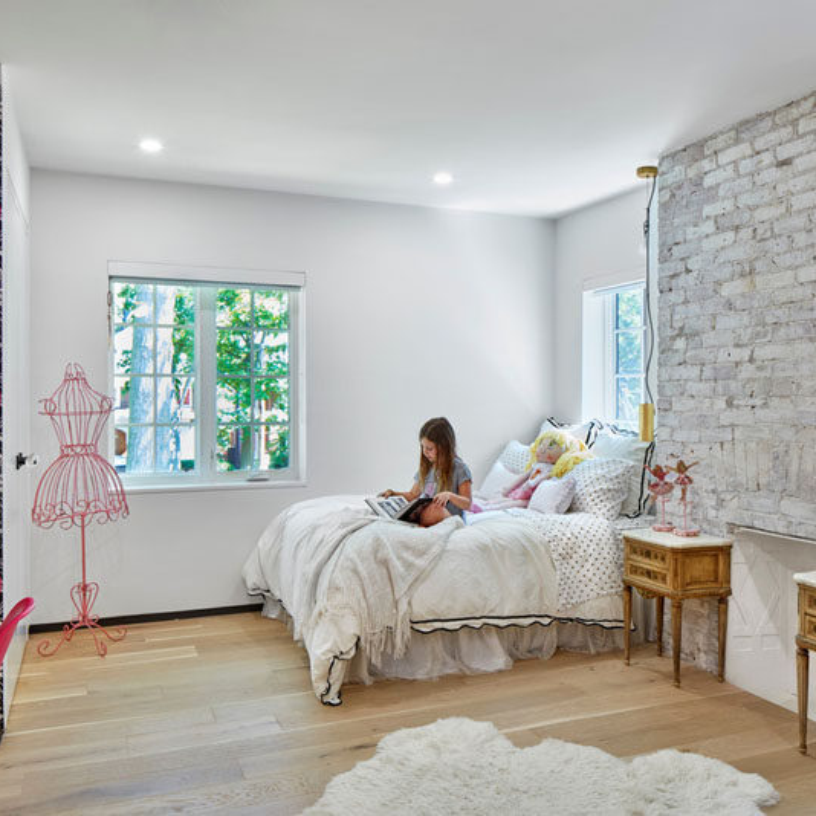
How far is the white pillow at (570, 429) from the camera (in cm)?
532.8
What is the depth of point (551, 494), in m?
4.535
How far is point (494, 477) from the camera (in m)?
5.332
